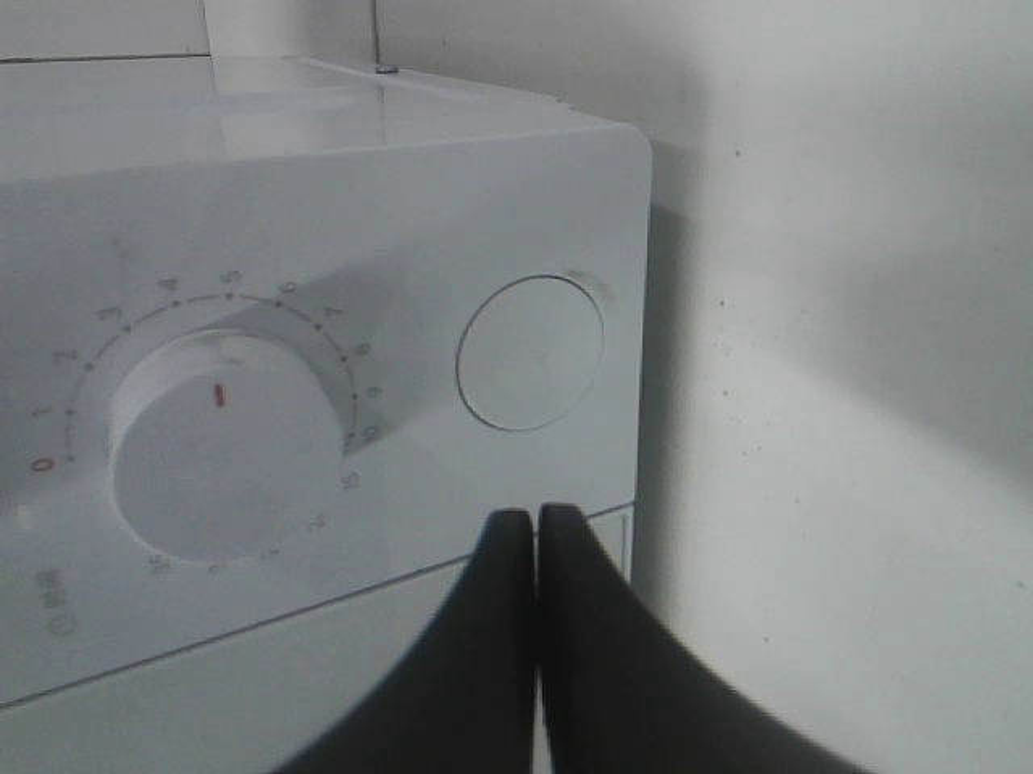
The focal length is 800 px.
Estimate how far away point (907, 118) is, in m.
0.133
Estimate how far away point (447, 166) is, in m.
0.150
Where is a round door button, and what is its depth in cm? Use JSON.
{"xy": [531, 352], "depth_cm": 17.2}
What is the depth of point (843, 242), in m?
0.148
